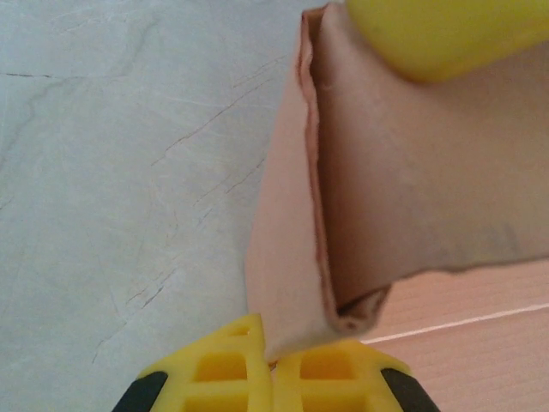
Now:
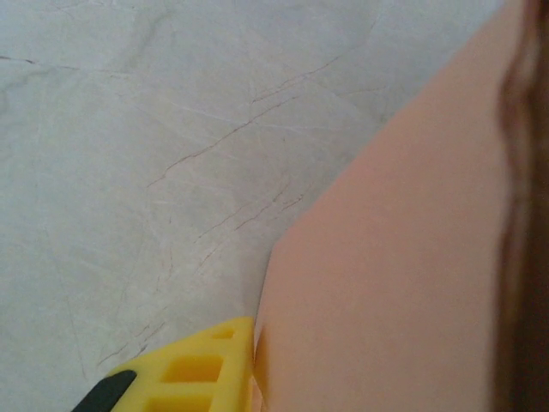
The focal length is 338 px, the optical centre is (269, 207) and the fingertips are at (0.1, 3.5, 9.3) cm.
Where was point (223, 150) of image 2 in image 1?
[211, 130]
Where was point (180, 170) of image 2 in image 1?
[177, 149]
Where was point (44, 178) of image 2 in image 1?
[69, 166]
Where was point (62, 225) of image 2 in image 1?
[87, 201]
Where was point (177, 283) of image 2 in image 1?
[182, 238]
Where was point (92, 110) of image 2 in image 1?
[100, 109]
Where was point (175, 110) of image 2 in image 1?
[168, 101]
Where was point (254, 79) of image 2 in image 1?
[232, 68]
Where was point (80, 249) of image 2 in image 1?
[103, 218]
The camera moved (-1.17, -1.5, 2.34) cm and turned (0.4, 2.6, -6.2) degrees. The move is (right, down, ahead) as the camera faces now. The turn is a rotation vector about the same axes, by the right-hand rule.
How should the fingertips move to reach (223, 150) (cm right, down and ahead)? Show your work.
Match in image 1: (211, 130)
Lens distortion: small
With the camera's turn undone = (211, 130) rotated by (-0.4, -2.6, 6.2) degrees = (204, 125)
Shift in y = 125 - 150 = -25 px
Pixels from centre = 125 - 207 = -82 px
Depth = (focal length * move down - pixels from centre * move ahead) / shift = (338 * (-1.5) - (-82) * 2.34) / (-25) = (-507 - (-191.88)) / (-25) = -315.12 / (-25) = 12.6 cm
Right of the camera = (x - centre x) * depth / focal length = (223 - 269) * 12.6 / 338 = -1.7 cm
Down from the camera = (y - centre y) * depth / focal length = (150 - 207) * 12.6 / 338 = -2.1 cm
From the fingertips = (right, down, depth) - fingertips = (-1.7, -2.1, 12.6) - (0.1, 3.5, 9.3) = (-1.8, -5.6, 3.3) cm
Between the fingers? no
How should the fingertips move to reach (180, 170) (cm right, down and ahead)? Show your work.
Match in image 1: (177, 149)
Lens distortion: small
With the camera's turn undone = (177, 149) rotated by (-0.4, -2.6, 6.2) degrees = (167, 140)
Shift in y = 140 - 170 = -30 px
Pixels from centre = 140 - 207 = -67 px
Depth = (focal length * move down - pixels from centre * move ahead) / shift = (338 * (-1.5) - (-67) * 2.34) / (-30) = (-507 - (-156.78)) / (-30) = -350.22 / (-30) = 11.7 cm
Right of the camera = (x - centre x) * depth / focal length = (180 - 269) * 11.7 / 338 = -3.1 cm
Down from the camera = (y - centre y) * depth / focal length = (170 - 207) * 11.7 / 338 = -1.3 cm
From the fingertips = (right, down, depth) - fingertips = (-3.1, -1.3, 11.7) - (0.1, 3.5, 9.3) = (-3.2, -4.8, 2.4) cm
Between the fingers? no
